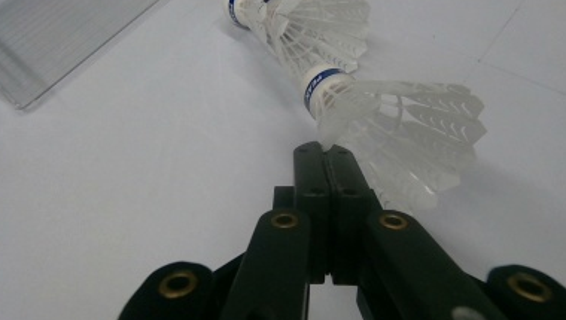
1. Would you say the spot at pixel [487, 170] is behind the spot at pixel [274, 88], depth-wise, from the camera's view? Yes or no?
No
2. So how much further back is the spot at pixel [20, 165] than the spot at pixel [15, 283], then? Tell me briefly.
Something like 4.1 cm.
3. What's the camera depth reading for the spot at pixel [43, 197]? Tell me briefly.
Around 20.9 cm.
4. the camera and the spot at pixel [410, 39] less than 35 cm apart? Yes or no?
Yes
5. How far are the spot at pixel [20, 165] and the spot at pixel [487, 170] from each other? Tell me briefly.
The distance is about 29.1 cm.
6. What's the 3D distance the spot at pixel [15, 283] to the spot at pixel [43, 197]? Tell me briefly.
They're about 5.2 cm apart.
7. How far is the spot at pixel [145, 259] from me, looking through this camera? Tell me briefly.
17.6 cm from the camera.
